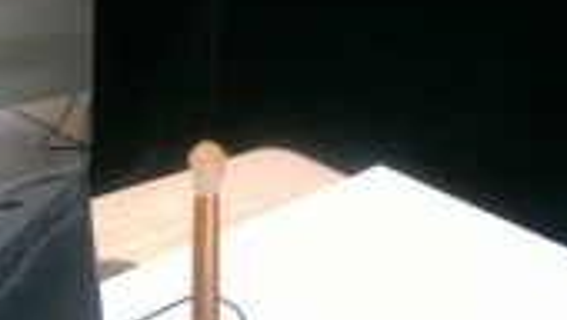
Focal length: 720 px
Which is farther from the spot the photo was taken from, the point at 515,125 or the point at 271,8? the point at 271,8
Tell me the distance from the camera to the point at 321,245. 435 millimetres
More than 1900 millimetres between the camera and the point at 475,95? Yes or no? no
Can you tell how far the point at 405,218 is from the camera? 490 millimetres
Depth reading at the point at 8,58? 1619 millimetres
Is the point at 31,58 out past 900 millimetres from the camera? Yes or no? yes
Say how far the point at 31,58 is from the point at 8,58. 59 millimetres
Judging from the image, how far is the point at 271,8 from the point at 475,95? 423 millimetres
